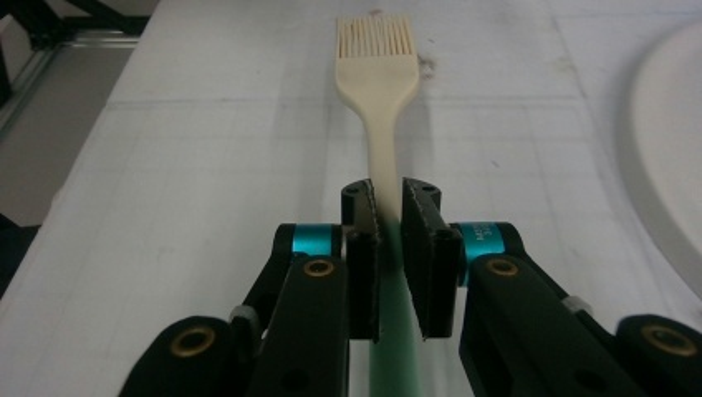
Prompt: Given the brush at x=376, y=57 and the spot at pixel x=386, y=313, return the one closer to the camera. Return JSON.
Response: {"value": "spot at pixel x=386, y=313"}

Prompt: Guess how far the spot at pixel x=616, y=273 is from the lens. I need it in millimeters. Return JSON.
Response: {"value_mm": 131}

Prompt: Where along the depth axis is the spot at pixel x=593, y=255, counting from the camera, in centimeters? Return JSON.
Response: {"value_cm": 13.4}

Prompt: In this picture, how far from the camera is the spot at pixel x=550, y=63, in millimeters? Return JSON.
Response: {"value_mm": 189}

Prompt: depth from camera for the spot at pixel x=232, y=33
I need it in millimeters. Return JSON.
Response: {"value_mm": 215}

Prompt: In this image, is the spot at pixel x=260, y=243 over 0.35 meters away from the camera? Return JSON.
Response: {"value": false}

